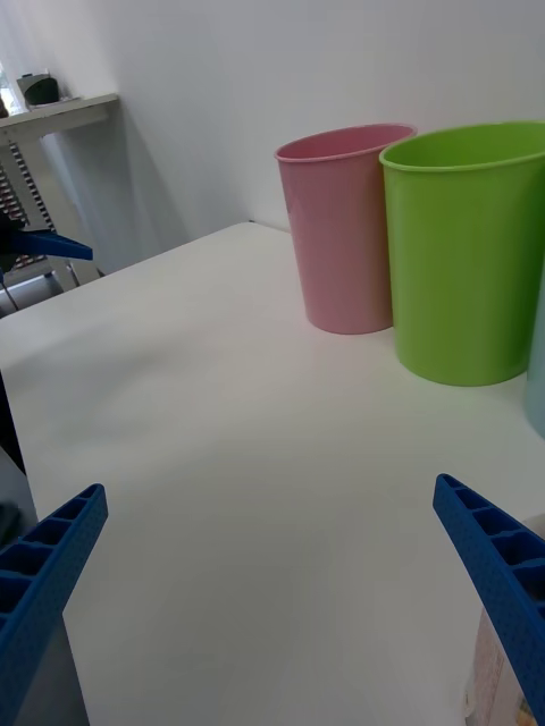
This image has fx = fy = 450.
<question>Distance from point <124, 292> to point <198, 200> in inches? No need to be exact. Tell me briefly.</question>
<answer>Roughly 20 inches.</answer>
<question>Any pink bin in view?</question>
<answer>Yes.</answer>
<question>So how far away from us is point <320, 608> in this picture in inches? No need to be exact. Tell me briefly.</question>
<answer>12 inches, roughly.</answer>
